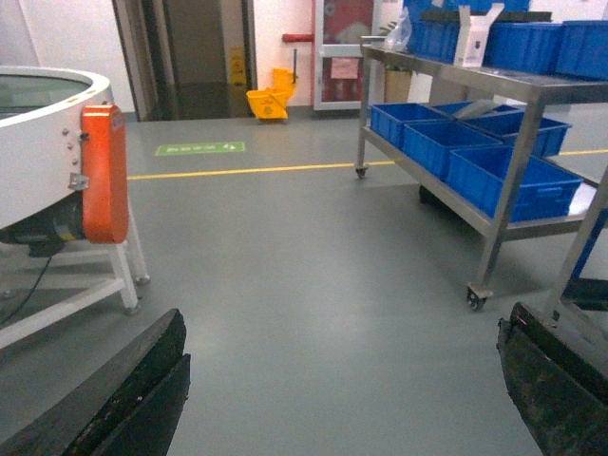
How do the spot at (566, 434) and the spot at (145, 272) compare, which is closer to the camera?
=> Looks like the spot at (566, 434).
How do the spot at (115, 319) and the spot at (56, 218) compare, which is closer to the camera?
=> Looks like the spot at (56, 218).
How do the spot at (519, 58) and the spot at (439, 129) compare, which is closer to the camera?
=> Looks like the spot at (519, 58).
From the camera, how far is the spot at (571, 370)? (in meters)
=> The depth is 0.08 m.
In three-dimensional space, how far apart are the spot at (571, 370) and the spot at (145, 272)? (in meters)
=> Around 1.80 m.
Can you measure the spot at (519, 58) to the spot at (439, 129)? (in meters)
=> roughly 0.61 m
